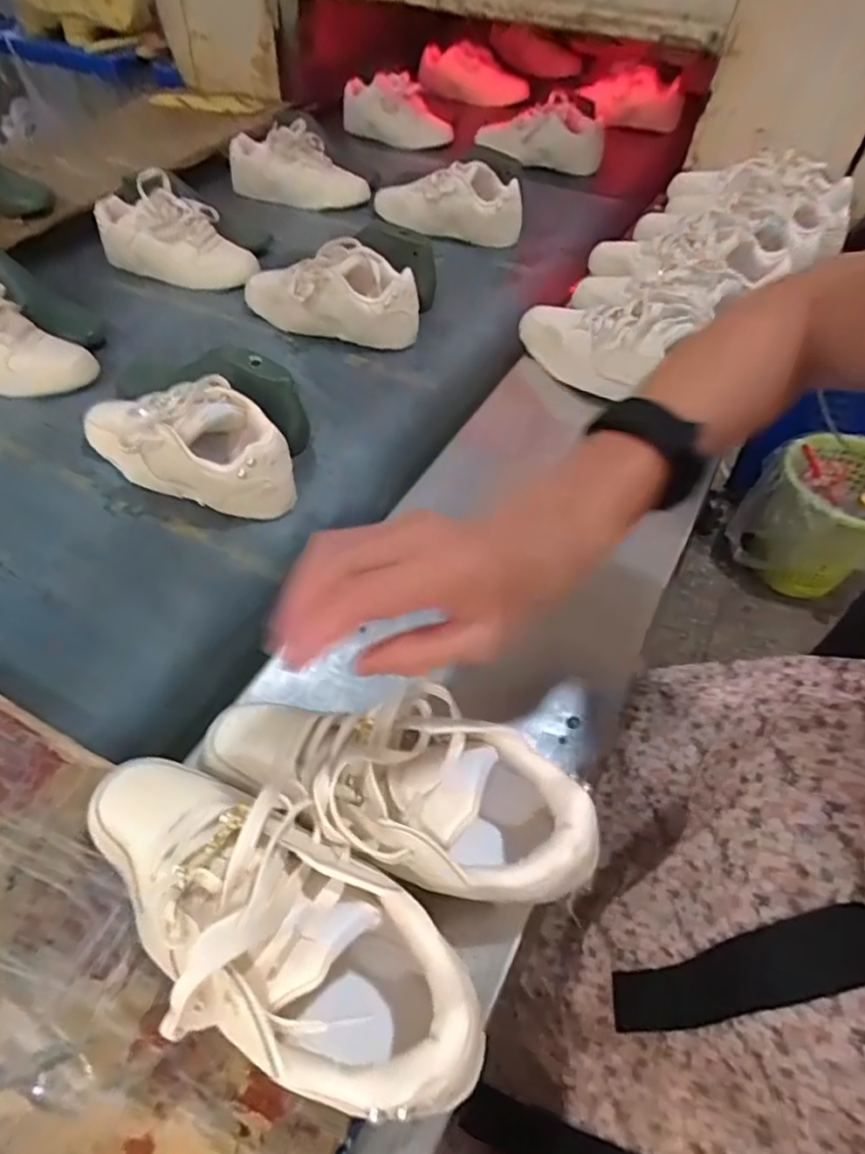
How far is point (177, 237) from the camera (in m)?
0.867
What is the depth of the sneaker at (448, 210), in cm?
103.3
